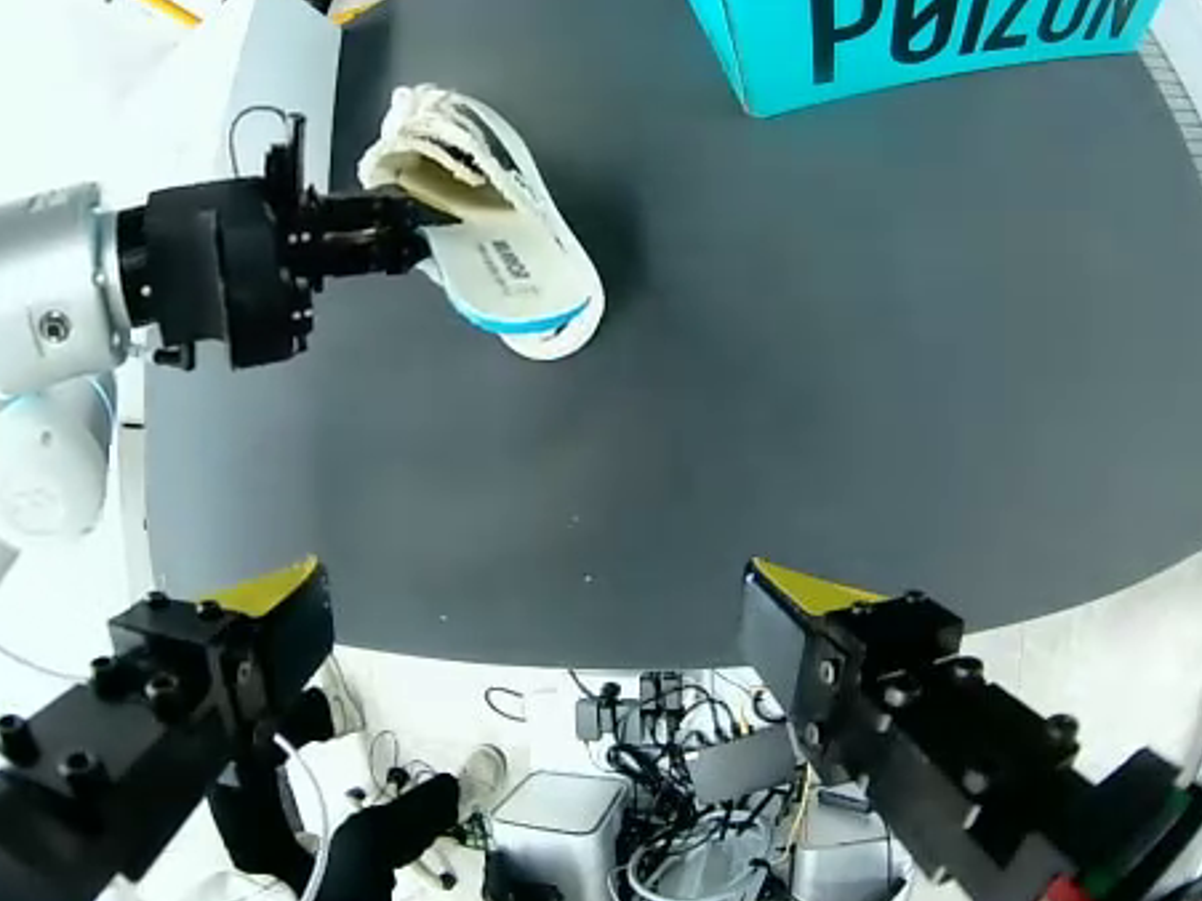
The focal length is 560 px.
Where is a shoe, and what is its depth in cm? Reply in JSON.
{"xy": [515, 273], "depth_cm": 30.9}
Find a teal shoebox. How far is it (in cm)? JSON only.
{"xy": [894, 22], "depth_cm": 23.4}
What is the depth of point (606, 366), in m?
0.369
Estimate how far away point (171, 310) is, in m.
0.223
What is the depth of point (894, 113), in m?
0.298
